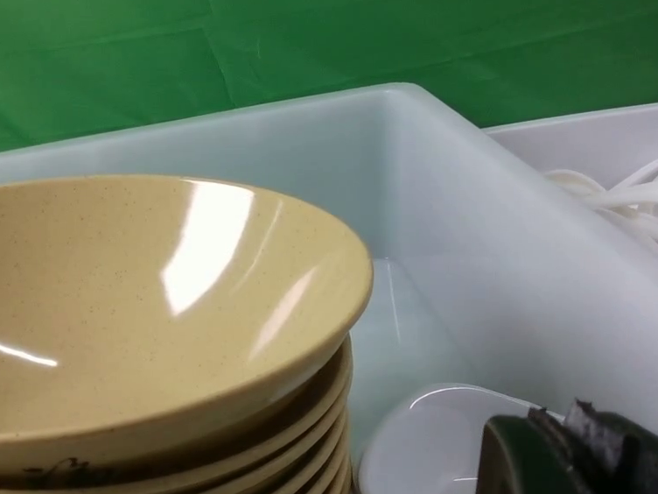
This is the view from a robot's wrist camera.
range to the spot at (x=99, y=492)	21 cm
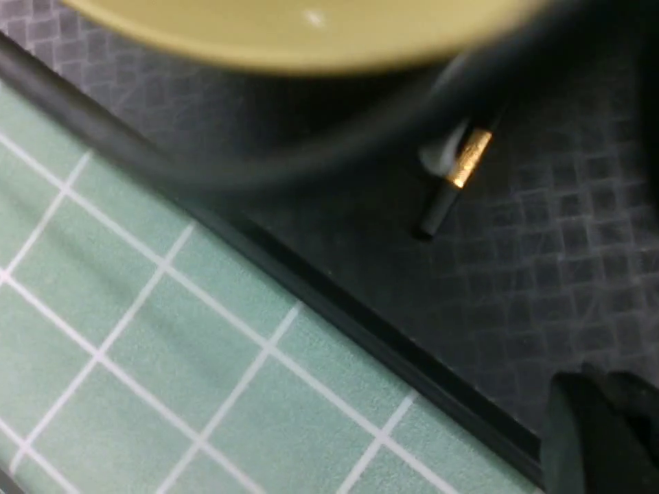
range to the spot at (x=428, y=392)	19 cm
